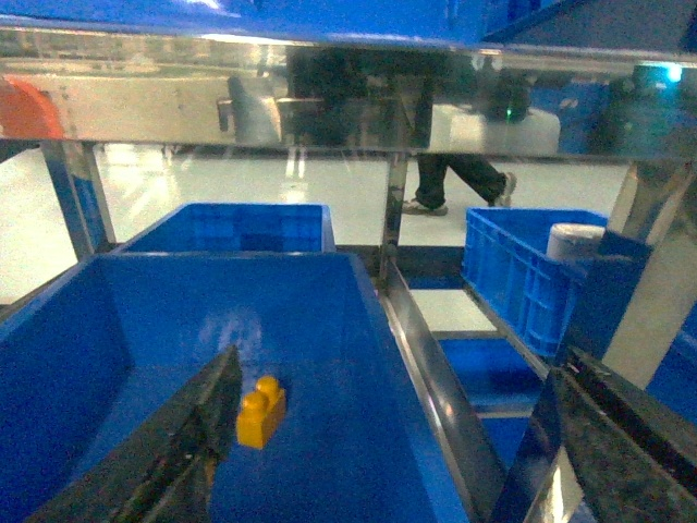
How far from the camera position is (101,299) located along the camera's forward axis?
21.83 inches

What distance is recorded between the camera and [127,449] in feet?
0.230

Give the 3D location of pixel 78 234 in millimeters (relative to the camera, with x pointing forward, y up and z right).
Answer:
(986, 85, -628)

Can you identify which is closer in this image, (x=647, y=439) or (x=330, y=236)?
(x=647, y=439)

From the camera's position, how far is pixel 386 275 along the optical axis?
1.028 metres

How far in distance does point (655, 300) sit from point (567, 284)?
0.449 meters

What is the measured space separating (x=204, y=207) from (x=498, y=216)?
2.246 ft

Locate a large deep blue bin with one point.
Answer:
[317, 316]

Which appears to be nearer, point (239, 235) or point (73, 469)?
point (73, 469)

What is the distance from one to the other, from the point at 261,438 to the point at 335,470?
8.9cm

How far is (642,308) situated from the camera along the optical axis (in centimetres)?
22.4

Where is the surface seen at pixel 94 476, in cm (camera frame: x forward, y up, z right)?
(6.6, -3.1, -4.0)

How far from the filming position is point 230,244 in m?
1.021

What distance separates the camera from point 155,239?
2.560ft

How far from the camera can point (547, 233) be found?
1.078m

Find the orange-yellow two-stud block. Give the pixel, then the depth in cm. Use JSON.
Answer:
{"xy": [261, 411], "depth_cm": 48.3}

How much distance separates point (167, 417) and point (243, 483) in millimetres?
429

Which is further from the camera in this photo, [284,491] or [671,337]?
[284,491]

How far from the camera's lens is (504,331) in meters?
0.871
